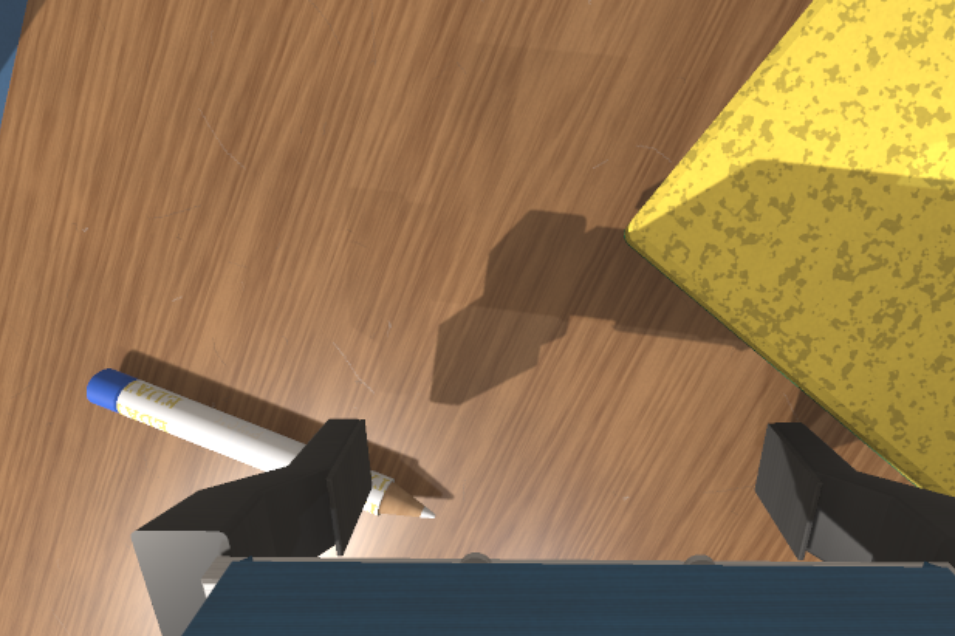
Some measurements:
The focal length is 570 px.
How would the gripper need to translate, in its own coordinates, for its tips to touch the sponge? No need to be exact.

7cm to the right, 5cm up and 1cm back

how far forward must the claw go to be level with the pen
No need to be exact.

2cm

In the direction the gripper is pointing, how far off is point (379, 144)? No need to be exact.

4cm

